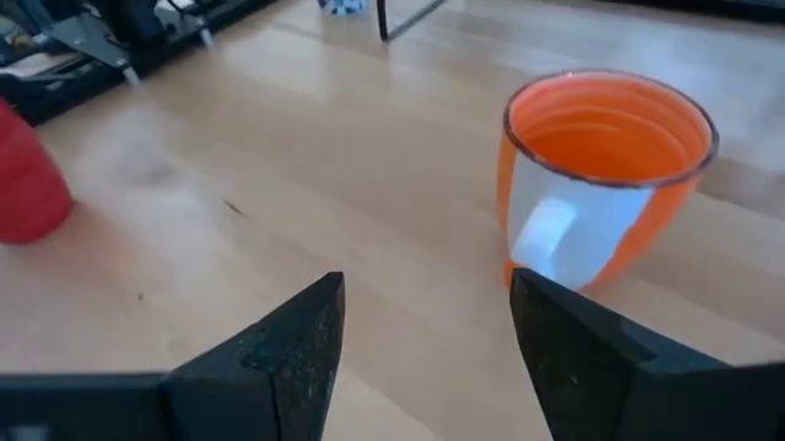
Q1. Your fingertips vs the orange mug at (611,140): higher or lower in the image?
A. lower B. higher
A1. A

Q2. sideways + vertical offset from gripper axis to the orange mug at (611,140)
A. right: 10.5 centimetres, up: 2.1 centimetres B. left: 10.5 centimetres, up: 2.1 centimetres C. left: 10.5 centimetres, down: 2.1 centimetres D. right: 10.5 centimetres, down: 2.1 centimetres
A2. A

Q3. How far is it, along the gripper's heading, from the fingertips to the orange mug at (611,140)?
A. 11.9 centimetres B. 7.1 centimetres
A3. A

